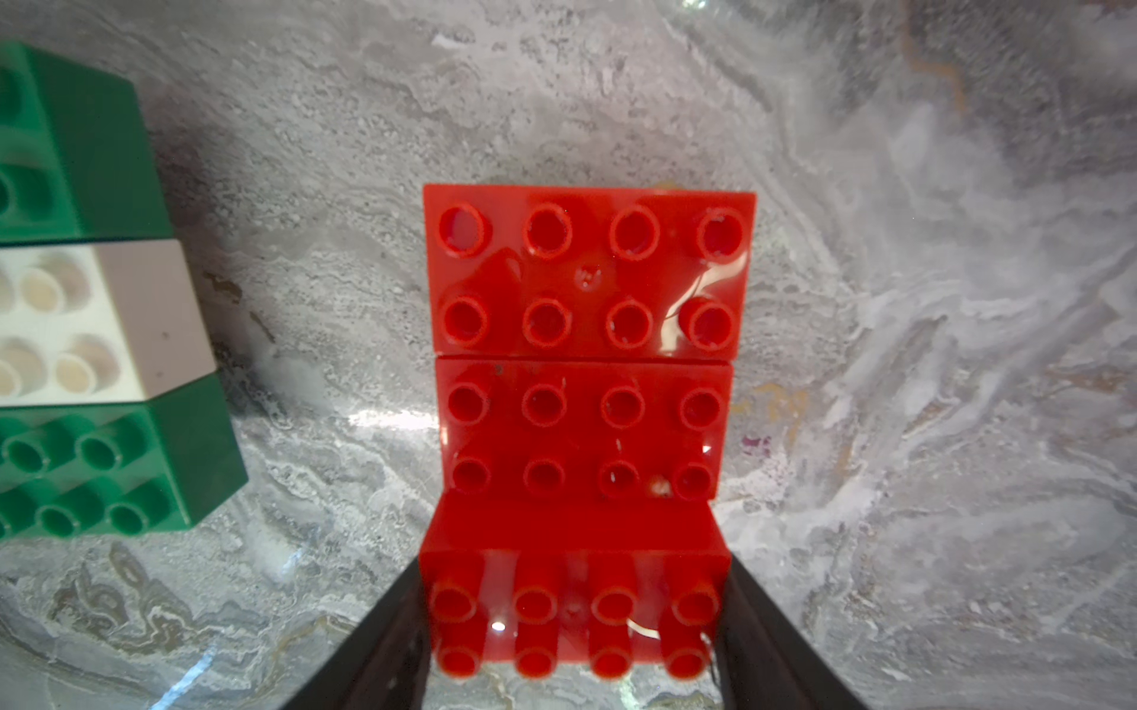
1. A graduated filter darkens the photo progressively toward its bottom edge. Which of the green brick near [128, 469] or the red slab near [554, 583] gets darkened more?
The red slab
2. Suppose the robot spins its wrist half a turn around the camera's viewing axis. Would the green brick near [128, 469] then appear left or right of the red block near [566, 272]?
Right
3. With x increasing to the right across the image, is the x-coordinate of the green brick near [128, 469] greater than that of the red slab near [554, 583]?
No
